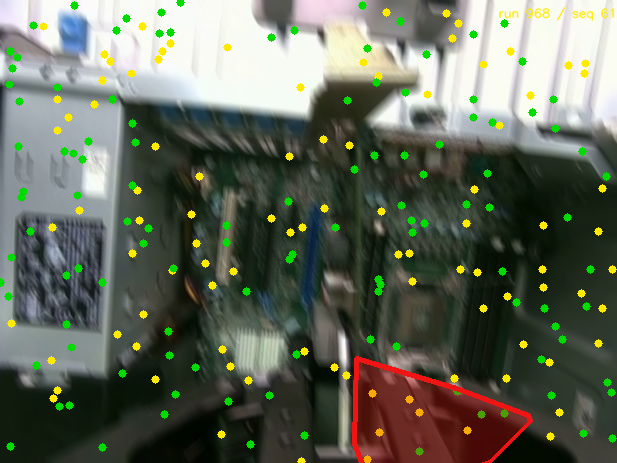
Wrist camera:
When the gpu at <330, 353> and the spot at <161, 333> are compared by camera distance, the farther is the spot at <161, 333>.
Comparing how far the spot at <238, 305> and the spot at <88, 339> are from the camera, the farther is the spot at <238, 305>.
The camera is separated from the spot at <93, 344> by 22.6 cm.
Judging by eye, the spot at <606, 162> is 23.6 cm from the camera.
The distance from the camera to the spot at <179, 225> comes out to 34.6 cm.
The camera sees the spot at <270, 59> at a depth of 37.3 cm.
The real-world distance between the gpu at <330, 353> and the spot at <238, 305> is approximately 25.9 cm.
